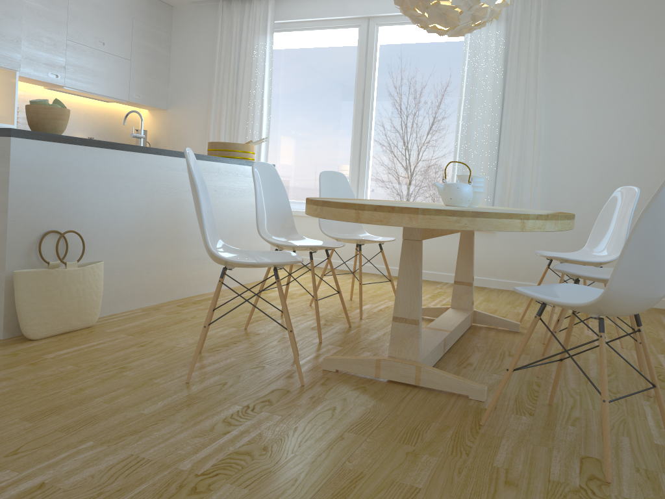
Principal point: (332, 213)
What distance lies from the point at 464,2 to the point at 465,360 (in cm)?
169

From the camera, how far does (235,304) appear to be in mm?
3674

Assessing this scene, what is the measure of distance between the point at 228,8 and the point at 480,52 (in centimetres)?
274

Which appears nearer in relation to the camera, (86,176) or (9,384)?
(9,384)

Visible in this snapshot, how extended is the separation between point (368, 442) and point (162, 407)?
27.7 inches

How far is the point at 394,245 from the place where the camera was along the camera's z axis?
5425 millimetres

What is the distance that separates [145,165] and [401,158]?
277 cm

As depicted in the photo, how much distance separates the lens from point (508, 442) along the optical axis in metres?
1.83

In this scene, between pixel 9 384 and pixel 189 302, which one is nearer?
pixel 9 384

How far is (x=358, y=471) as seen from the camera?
158cm

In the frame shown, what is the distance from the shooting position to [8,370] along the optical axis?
2.20 metres

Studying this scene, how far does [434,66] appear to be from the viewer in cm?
535

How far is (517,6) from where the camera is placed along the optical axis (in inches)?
193

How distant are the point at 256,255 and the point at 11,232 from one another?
112 cm

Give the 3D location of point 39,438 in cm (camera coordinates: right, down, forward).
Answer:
(-84, 65, 165)

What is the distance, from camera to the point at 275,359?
2.55 meters

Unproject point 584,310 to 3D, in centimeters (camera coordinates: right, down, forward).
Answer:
(75, 29, 172)

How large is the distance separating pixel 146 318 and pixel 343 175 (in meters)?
1.63

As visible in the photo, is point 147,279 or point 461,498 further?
point 147,279

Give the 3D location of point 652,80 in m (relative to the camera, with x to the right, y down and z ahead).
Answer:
(2.54, -1.05, 4.56)

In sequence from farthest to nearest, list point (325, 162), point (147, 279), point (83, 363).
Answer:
point (325, 162), point (147, 279), point (83, 363)

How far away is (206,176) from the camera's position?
3895 mm

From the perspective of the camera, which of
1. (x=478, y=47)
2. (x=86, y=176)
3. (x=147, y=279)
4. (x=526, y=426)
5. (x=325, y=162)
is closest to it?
(x=526, y=426)
